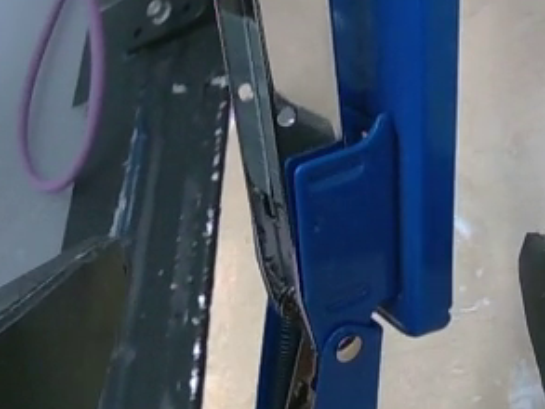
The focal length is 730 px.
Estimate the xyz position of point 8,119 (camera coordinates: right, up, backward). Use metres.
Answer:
(-0.179, 0.058, -0.509)

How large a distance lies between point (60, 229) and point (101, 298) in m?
0.288

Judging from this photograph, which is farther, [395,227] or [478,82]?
[478,82]

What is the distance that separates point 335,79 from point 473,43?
0.166 m

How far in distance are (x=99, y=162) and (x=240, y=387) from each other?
169 millimetres

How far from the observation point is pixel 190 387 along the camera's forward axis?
0.310 m

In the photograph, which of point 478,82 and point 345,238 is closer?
point 345,238

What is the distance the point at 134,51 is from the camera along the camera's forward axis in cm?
41.8

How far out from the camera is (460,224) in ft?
0.819

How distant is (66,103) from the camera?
18.03 inches

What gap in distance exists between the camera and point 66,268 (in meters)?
0.125

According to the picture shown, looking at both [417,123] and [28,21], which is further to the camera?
[28,21]

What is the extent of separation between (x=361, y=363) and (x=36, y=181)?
346 mm

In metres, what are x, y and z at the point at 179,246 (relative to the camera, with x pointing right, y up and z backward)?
(-0.042, -0.019, -0.343)

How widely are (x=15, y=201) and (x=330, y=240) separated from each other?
372 mm

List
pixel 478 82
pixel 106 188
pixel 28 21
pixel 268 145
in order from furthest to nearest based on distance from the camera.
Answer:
1. pixel 28 21
2. pixel 106 188
3. pixel 478 82
4. pixel 268 145

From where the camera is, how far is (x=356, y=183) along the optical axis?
125 mm

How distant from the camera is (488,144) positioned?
252 millimetres

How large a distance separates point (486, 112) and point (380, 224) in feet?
0.472

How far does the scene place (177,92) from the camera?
0.383 metres

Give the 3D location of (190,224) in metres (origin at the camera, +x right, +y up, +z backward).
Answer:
(-0.037, -0.009, -0.343)

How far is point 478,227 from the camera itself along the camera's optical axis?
0.245 meters

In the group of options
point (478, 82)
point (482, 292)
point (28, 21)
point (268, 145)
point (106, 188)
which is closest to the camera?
point (268, 145)
